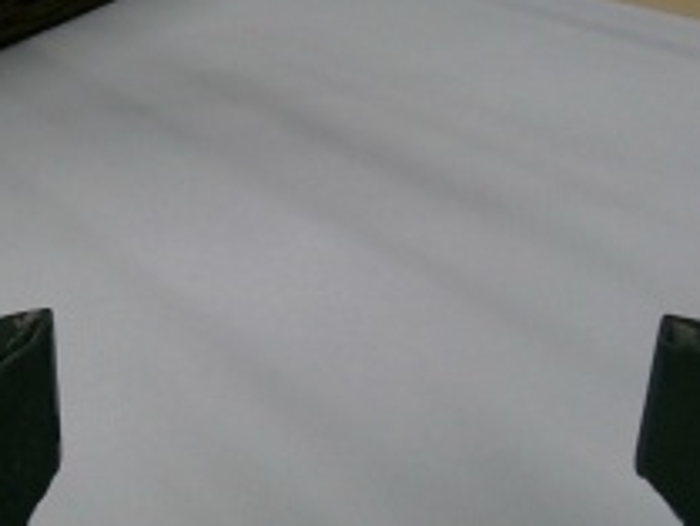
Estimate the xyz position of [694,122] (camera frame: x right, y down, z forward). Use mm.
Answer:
(143, -59, 322)

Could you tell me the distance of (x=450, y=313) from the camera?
246 millimetres

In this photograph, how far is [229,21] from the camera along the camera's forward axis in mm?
419

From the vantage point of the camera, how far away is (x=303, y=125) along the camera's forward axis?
0.33m

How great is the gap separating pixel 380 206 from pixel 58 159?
15.1 centimetres

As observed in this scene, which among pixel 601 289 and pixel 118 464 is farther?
pixel 601 289

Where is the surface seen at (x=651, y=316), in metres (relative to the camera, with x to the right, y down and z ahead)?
(0.095, 0.017, 0.242)

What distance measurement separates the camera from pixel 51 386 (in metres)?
0.09

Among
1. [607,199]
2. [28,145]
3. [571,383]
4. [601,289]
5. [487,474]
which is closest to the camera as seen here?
[487,474]

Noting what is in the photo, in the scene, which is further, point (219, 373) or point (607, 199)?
point (607, 199)

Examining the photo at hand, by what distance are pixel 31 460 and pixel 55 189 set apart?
25.0 centimetres

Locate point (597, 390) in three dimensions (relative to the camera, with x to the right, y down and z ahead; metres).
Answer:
(0.072, 0.038, 0.221)

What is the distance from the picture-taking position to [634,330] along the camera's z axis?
0.24m

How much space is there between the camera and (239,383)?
0.742ft

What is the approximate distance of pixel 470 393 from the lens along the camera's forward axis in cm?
22.1

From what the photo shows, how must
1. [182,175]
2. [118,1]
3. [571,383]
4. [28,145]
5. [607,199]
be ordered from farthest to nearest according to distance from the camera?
1. [118,1]
2. [28,145]
3. [182,175]
4. [607,199]
5. [571,383]

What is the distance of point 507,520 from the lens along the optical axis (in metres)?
0.19

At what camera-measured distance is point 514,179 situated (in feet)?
0.98

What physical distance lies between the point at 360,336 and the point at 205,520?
0.08 m

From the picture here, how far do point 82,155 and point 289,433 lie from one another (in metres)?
0.18

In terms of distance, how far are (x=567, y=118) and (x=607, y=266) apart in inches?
3.68

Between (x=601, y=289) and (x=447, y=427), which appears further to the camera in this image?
(x=601, y=289)
